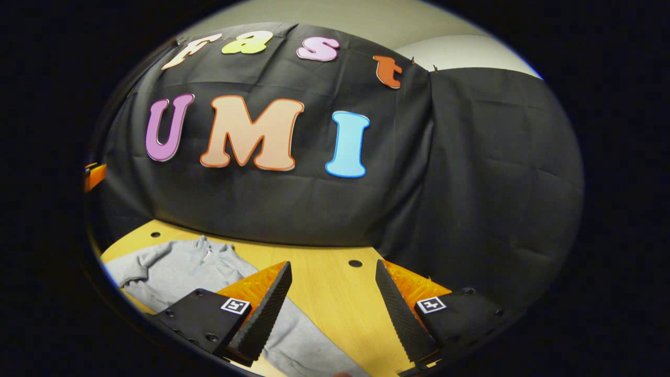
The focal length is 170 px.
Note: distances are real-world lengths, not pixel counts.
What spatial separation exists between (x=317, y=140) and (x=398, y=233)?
2.085 feet

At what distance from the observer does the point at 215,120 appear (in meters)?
0.454

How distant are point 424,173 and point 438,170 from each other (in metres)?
0.087

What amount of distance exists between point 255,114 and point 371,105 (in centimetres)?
53.4

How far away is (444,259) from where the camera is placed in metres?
0.622

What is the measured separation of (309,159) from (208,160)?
402 mm

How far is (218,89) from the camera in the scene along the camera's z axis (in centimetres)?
42.1

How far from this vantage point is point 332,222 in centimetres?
68.4

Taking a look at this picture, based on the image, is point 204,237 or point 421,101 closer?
point 204,237

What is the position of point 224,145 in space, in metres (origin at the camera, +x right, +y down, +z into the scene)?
(-0.408, -0.196, 0.498)

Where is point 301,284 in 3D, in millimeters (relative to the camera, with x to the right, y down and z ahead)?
(-106, 318, 438)

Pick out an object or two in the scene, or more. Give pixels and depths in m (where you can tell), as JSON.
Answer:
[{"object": "wooden table", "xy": [324, 298], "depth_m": 0.385}, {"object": "grey garment", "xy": [178, 267]}]

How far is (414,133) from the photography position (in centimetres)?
78.3

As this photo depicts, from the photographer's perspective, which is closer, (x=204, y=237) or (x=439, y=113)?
(x=204, y=237)

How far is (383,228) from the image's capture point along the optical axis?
2.592 ft

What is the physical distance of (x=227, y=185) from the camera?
1.775 ft

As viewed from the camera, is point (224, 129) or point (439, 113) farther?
point (439, 113)

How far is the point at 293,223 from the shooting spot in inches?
25.34
